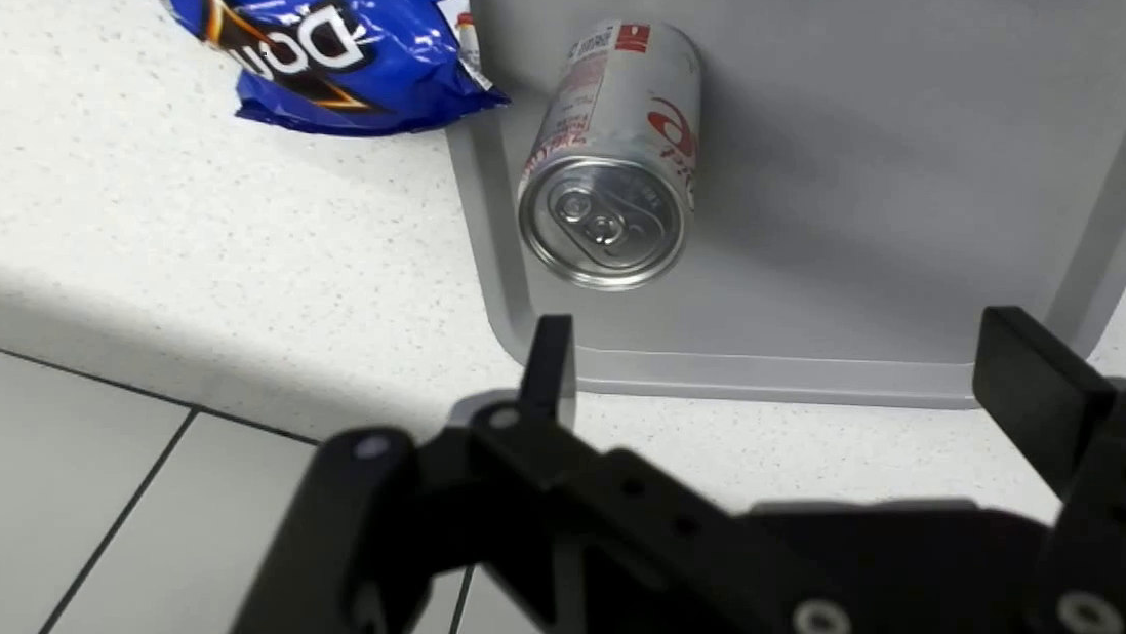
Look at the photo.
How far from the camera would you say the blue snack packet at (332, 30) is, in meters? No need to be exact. 0.26 m
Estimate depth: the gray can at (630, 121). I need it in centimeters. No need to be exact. 23 cm
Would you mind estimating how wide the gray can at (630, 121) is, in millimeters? 53 mm
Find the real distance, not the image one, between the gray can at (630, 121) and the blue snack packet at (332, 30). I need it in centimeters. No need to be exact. 11 cm
